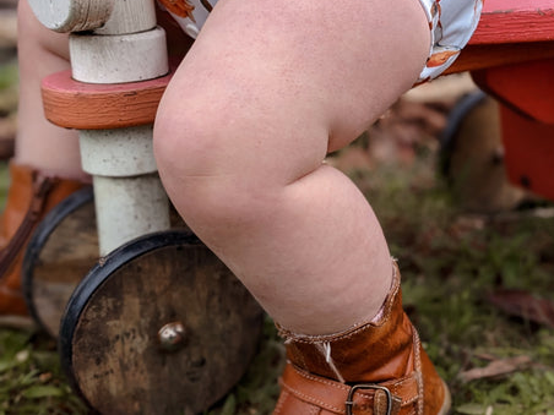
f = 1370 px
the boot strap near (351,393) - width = 1.7 cm
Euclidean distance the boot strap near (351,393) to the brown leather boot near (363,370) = 1.5 cm
